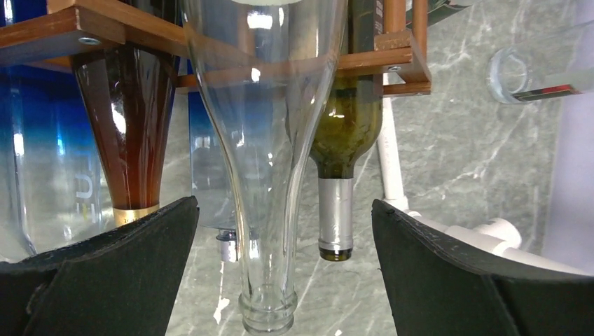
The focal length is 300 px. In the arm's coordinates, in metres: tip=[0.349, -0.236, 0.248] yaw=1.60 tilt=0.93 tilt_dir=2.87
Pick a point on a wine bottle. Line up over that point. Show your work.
Wine bottle: pixel (349, 126)
Going straight down, the gripper lands at: (280, 204)
Gap right in the image ≈ 0.073 m
Gap up in the image ≈ 0.050 m
Image right, in the arm's axes = (cos(yaw), sin(yaw)) = (cos(1.60), sin(1.60)) = (-0.029, 1.000)
Image up, in the arm's axes = (-sin(yaw), cos(yaw)) = (-1.000, -0.029)
Move = gap right * image right + gap up * image up = 0.073 * (-0.029, 1.000) + 0.050 * (-1.000, -0.029) = (-0.052, 0.072) m
New position = tip + move = (0.349, -0.236) + (-0.052, 0.072) = (0.297, -0.164) m
Distance to move = sqrt((-0.052)^2 + 0.072^2) = 0.089 m
Lined up before moving (within 0.02 m)? 0.089 >= 0.02, so no
